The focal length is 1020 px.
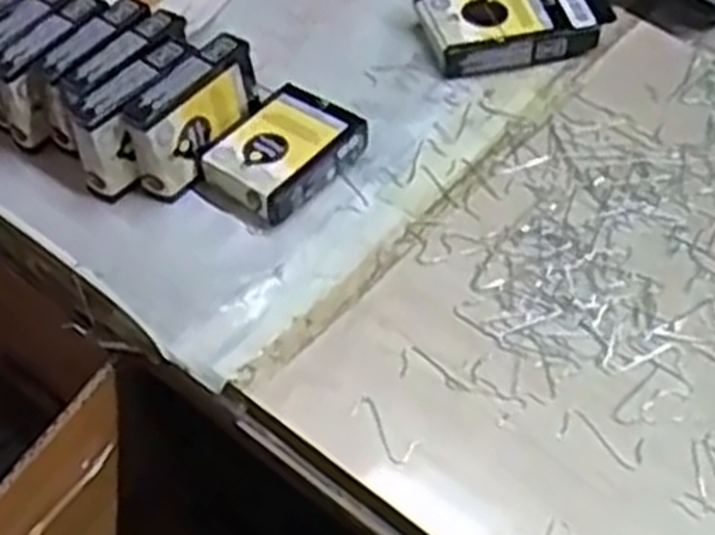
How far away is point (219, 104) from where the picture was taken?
0.519m

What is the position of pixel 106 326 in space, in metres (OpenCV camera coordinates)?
(-0.124, 0.029, 0.497)

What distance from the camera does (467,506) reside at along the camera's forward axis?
408 millimetres

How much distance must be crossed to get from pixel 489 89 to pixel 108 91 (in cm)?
21.1

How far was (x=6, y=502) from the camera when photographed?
45.4cm

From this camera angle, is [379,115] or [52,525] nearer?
[52,525]

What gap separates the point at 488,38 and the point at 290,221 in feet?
0.534

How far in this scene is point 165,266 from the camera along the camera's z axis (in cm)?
49.7

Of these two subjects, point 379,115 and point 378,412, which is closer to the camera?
point 378,412

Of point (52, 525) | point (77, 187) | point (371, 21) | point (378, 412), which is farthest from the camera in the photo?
point (371, 21)

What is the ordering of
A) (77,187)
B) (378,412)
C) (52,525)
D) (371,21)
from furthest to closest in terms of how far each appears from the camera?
(371,21)
(77,187)
(52,525)
(378,412)

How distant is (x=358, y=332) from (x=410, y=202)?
8.6cm

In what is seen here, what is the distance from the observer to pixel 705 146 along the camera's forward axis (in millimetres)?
537

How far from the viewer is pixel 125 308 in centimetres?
47.6

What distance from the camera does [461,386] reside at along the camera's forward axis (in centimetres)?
44.8

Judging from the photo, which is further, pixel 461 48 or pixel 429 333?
pixel 461 48

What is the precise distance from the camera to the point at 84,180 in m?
0.534

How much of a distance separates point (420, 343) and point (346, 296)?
0.044 m

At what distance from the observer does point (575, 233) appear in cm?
50.0

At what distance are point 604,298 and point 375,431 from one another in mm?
126

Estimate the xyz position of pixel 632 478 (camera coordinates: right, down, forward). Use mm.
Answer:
(111, 85, 416)

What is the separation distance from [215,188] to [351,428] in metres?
0.166

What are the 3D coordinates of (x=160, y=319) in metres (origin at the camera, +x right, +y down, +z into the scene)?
(-0.092, 0.024, 0.474)
